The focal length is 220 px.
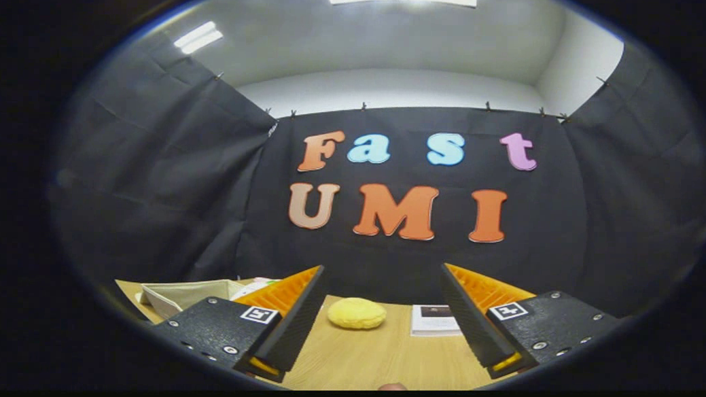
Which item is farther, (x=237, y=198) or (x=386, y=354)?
(x=237, y=198)

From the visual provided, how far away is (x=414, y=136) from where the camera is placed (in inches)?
37.66

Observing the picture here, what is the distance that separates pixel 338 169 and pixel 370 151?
18.1 centimetres

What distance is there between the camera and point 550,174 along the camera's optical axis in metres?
0.699

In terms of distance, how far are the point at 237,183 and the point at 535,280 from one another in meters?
1.585

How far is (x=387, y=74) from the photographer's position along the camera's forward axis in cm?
130.1

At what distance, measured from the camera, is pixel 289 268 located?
1.011 meters

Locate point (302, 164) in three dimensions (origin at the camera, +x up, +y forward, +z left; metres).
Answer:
(0.201, 1.128, 0.269)

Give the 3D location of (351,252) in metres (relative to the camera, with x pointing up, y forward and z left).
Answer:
(-0.263, 0.923, 0.010)

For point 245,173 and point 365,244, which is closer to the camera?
point 365,244

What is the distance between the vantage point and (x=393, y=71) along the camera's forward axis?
51.33 inches

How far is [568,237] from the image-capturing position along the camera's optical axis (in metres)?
0.607

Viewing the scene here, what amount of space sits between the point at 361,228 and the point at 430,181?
37.0cm

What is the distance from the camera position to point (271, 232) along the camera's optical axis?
3.574 ft

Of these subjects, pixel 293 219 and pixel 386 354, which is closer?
pixel 386 354

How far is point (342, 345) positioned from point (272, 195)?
2.956 feet

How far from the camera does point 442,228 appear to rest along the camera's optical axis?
2.712ft
